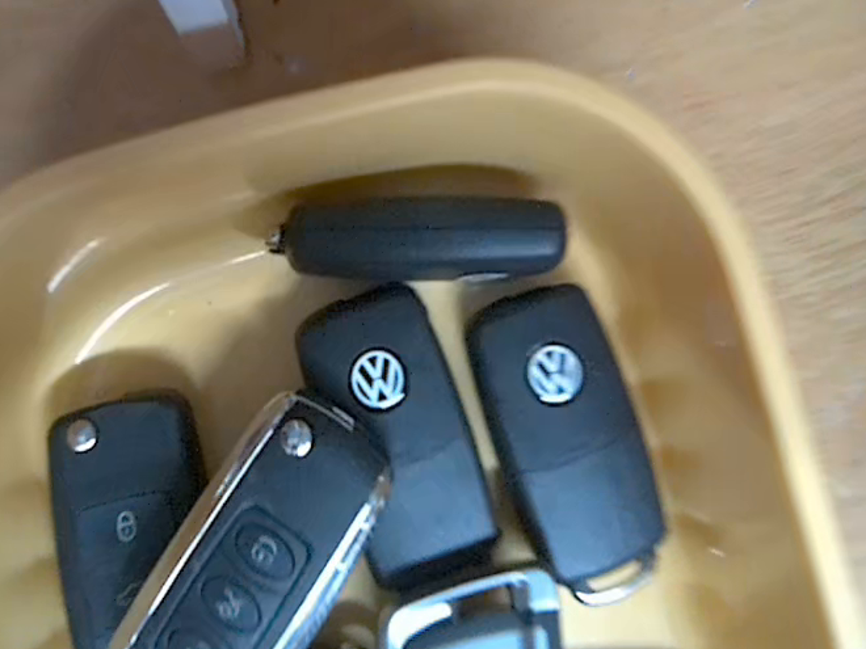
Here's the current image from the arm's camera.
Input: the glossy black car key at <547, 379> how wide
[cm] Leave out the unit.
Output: 3.2
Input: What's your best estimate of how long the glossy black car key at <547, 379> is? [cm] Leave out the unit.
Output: 7.2
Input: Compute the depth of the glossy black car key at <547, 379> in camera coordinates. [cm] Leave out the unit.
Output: 20.3
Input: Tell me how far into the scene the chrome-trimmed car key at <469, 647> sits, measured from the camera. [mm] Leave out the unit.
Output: 189
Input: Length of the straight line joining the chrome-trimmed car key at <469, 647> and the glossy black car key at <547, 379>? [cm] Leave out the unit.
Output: 5.6
